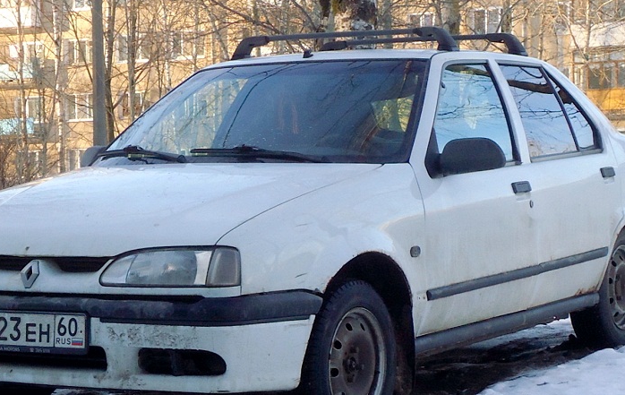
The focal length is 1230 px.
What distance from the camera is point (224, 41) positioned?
27.0 metres

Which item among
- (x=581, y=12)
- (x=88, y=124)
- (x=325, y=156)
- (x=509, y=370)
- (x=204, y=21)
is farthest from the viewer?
(x=88, y=124)

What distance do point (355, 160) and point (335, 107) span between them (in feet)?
1.43

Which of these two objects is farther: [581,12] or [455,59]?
[581,12]

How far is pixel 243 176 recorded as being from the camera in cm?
484

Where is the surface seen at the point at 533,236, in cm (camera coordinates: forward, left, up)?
(594, -105, -19)

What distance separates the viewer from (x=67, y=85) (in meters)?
45.7

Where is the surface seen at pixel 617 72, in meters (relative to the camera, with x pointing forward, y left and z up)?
(50.26, -12.20, 5.03)

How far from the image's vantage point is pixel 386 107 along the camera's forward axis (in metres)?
5.46

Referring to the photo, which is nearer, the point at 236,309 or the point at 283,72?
the point at 236,309

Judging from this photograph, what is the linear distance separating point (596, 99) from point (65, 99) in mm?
21911

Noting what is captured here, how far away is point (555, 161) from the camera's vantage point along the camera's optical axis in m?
6.34

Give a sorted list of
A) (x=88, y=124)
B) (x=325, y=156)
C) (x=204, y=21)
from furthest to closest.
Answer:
(x=88, y=124) → (x=204, y=21) → (x=325, y=156)

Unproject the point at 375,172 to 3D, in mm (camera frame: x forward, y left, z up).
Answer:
(4980, -253, 101)

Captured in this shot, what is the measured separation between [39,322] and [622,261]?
12.7 ft

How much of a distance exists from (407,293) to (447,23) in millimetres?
14582

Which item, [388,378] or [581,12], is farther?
[581,12]

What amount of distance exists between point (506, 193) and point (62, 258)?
225cm

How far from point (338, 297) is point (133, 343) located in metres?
0.78

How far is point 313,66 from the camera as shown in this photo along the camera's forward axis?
230 inches

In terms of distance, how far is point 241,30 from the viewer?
807 inches

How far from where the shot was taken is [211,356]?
13.9 ft

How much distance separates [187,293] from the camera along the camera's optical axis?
13.7 feet
